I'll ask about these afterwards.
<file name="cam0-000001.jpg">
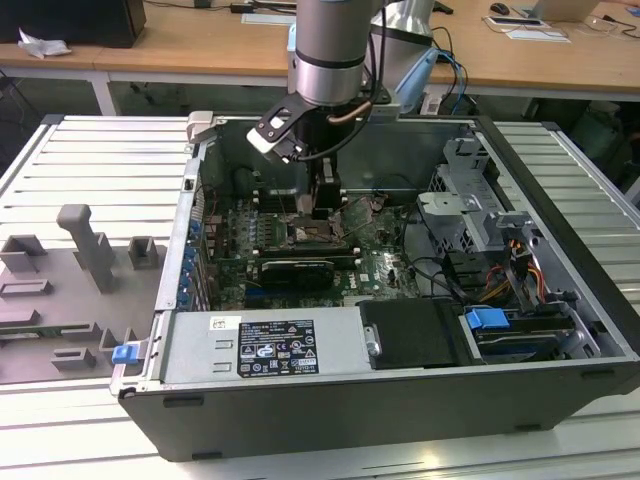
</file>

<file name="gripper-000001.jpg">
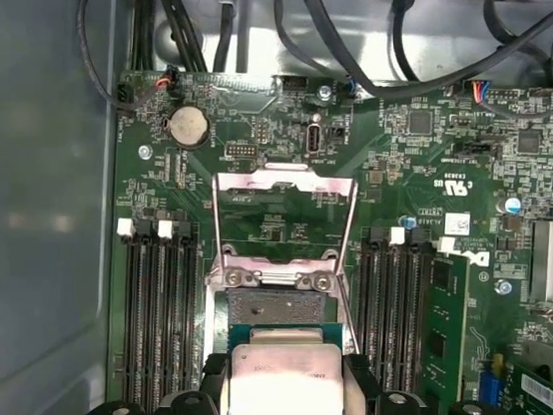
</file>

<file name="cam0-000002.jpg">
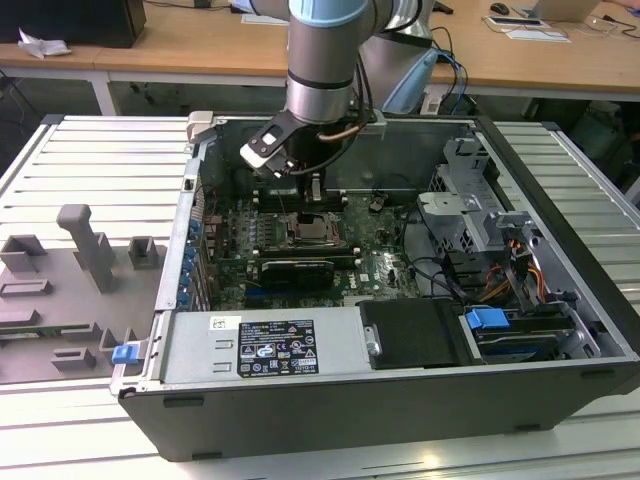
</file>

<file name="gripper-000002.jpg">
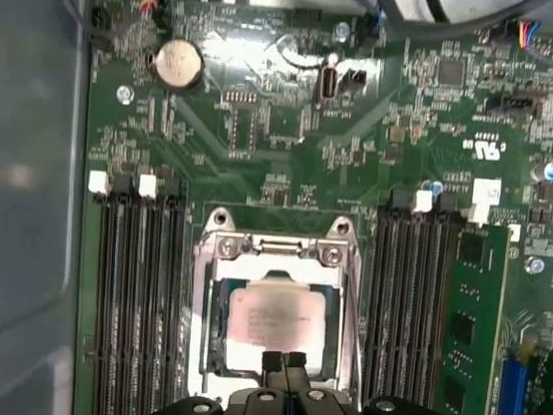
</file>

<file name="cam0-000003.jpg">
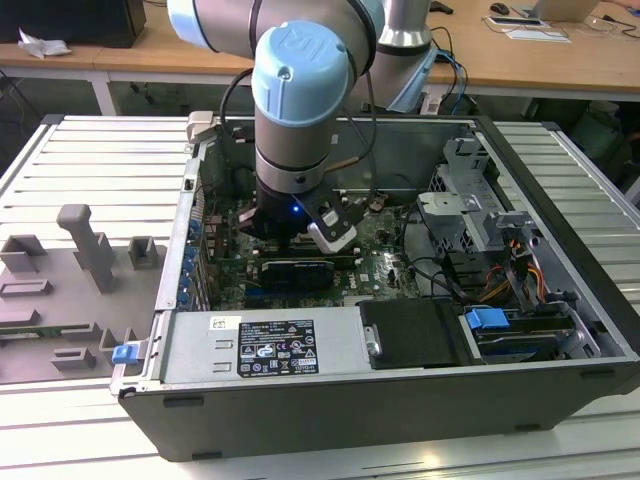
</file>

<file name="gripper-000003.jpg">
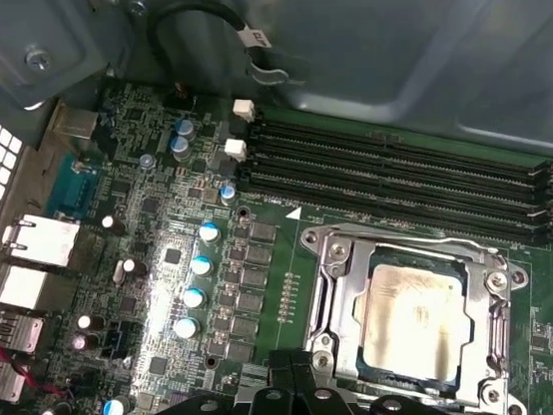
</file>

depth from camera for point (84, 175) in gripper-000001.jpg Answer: It's roughly 184 mm from the lens.
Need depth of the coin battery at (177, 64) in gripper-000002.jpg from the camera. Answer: Around 171 mm.
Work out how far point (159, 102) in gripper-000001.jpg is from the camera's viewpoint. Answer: I'd estimate 212 mm.
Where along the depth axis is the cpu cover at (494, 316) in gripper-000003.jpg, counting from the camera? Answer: About 169 mm from the camera.
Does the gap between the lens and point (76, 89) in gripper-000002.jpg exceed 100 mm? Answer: Yes.
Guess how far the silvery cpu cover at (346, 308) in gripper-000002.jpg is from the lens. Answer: 182 mm or so.
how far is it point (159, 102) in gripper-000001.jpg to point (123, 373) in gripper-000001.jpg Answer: roughly 148 mm
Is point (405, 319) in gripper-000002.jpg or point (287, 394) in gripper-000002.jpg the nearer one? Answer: Point (287, 394) in gripper-000002.jpg is closer to the camera.
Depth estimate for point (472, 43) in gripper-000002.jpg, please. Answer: Somewhere near 184 mm.
